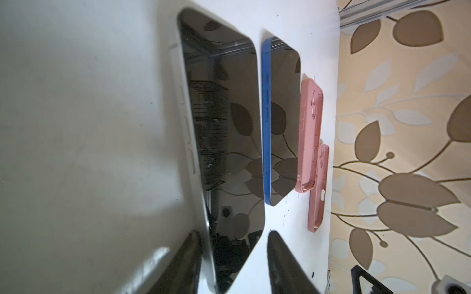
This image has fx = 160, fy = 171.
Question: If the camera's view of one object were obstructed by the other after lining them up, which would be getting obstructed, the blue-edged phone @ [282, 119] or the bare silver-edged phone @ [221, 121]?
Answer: The blue-edged phone

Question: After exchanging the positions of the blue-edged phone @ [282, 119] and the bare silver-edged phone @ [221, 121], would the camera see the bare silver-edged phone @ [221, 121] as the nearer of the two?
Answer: No

